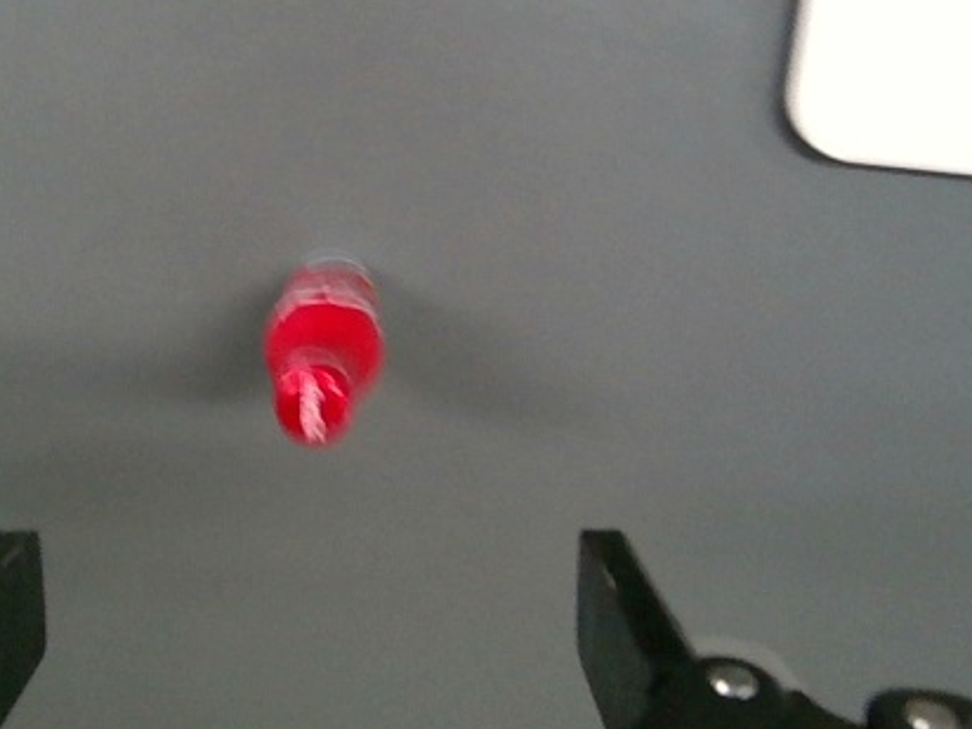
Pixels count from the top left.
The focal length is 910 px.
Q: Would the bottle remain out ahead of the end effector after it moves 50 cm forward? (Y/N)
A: N
